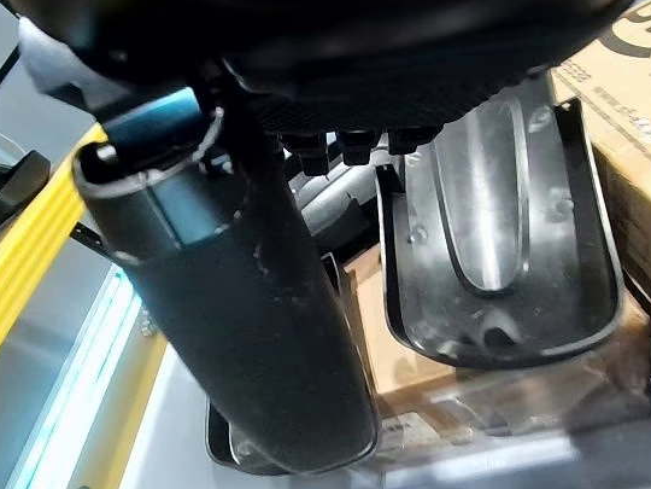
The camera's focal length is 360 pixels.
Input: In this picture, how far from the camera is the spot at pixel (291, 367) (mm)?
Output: approximately 74 mm
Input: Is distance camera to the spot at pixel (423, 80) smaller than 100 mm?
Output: yep
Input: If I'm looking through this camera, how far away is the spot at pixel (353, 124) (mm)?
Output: approximately 72 mm
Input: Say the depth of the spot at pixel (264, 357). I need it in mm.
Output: approximately 71 mm
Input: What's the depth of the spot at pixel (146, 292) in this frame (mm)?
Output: approximately 65 mm
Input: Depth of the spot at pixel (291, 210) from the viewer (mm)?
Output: approximately 72 mm
